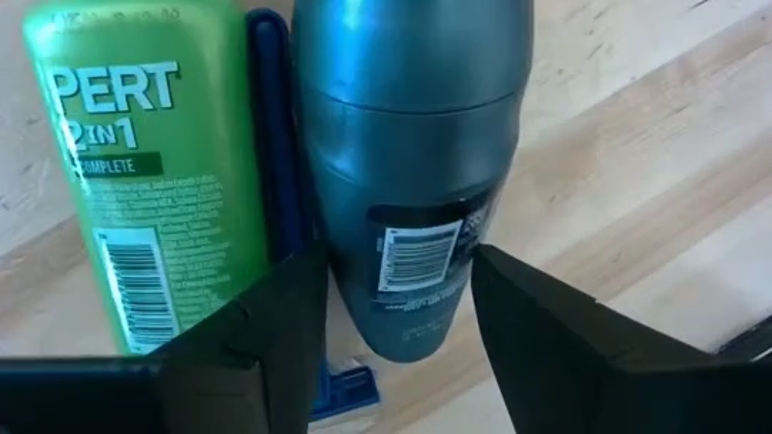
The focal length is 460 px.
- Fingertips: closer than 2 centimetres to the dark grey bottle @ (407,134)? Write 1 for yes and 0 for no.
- 0
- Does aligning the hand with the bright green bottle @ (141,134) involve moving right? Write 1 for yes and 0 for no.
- 0
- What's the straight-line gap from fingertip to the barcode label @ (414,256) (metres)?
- 0.013 metres
